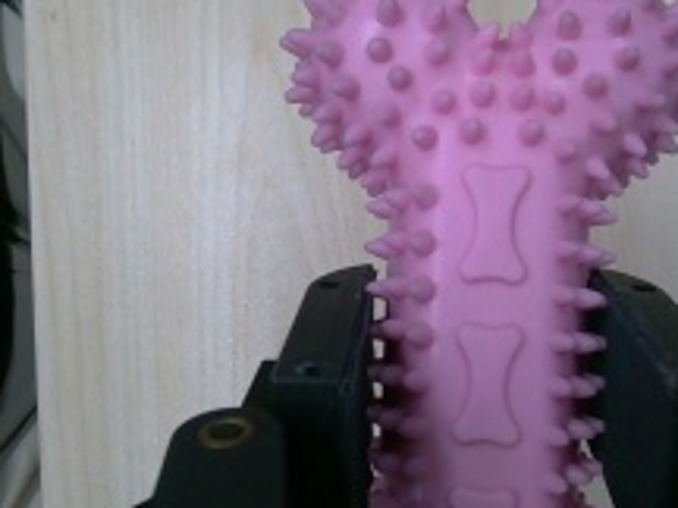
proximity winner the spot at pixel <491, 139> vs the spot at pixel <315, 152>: spot at pixel <491, 139>
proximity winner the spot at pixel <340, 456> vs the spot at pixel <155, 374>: spot at pixel <340, 456>
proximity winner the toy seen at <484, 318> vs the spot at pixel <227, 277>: toy seen at <484, 318>
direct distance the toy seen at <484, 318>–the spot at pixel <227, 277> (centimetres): 12
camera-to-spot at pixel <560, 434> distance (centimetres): 7
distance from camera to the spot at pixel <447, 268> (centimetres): 7
